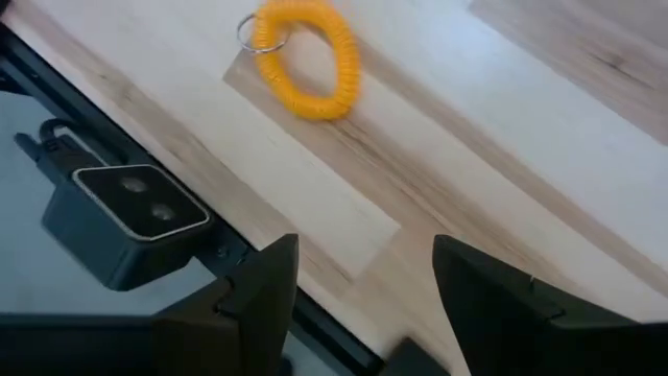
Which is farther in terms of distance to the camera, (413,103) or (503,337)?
(413,103)

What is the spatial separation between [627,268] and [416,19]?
0.133 m

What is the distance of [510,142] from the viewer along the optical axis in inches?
5.51

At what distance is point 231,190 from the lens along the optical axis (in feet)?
0.558

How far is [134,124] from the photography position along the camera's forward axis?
0.180 metres

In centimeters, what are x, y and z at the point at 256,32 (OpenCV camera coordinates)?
(-3.7, -7.4, 15.8)

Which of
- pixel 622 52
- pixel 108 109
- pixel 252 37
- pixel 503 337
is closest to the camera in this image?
pixel 503 337

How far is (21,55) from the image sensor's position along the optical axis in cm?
19.4

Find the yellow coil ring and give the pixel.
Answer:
(303,57)

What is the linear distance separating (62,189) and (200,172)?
0.189ft

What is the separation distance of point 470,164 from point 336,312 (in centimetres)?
9.2

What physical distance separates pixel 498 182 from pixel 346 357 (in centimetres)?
10.8

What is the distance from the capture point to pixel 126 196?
13.9cm

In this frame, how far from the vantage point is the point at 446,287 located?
0.095 metres

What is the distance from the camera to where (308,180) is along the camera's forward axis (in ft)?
0.527

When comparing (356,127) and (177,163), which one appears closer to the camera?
(356,127)

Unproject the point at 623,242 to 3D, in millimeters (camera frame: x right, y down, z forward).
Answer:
(115, 21, 134)

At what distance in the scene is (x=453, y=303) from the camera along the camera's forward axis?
90mm
